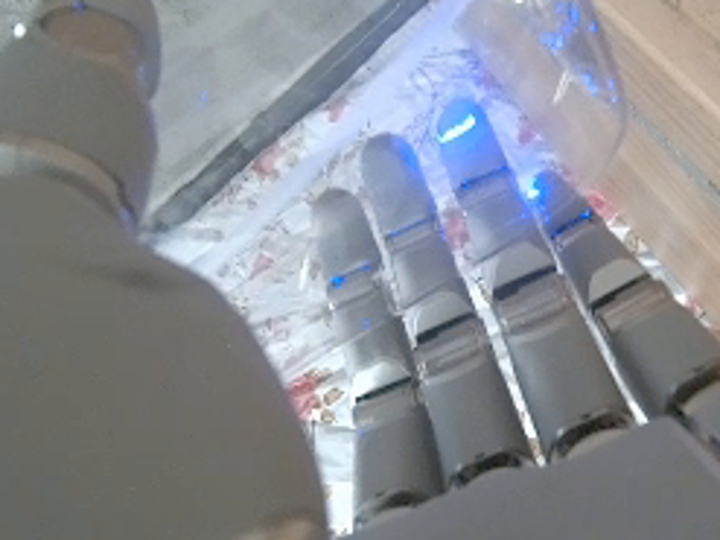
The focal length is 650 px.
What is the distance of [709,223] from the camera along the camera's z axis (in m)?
0.355

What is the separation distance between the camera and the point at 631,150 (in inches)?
16.06

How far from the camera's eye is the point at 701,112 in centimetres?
26.8

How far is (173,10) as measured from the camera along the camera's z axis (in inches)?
33.30
